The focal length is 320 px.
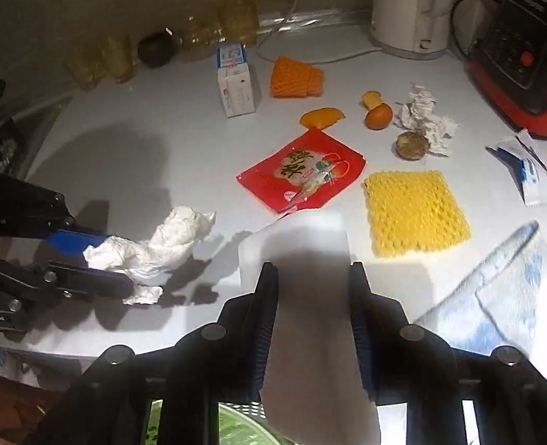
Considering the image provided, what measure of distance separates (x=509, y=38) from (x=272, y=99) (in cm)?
35.4

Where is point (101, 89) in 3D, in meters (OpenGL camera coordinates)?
(-0.362, 0.260, -0.554)

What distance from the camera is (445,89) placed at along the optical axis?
1.313 feet

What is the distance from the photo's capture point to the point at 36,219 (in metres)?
0.165

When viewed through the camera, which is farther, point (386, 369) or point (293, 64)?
point (293, 64)

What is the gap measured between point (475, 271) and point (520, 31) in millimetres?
324

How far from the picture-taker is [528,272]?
8.58 inches

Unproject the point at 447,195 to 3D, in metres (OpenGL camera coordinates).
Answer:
(0.168, 0.024, -0.280)

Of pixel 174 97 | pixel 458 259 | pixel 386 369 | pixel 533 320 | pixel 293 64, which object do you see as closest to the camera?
pixel 386 369

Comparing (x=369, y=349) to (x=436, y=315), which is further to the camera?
(x=436, y=315)

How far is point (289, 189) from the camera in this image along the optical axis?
31.7 cm

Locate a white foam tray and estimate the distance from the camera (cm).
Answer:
(313,308), 11.5 cm

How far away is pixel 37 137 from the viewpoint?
19.38 inches

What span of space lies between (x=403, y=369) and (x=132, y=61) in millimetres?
666

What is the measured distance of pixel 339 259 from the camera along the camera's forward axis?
0.117 m

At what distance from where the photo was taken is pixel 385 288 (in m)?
0.258

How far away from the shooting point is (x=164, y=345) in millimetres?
259

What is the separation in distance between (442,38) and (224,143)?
400mm
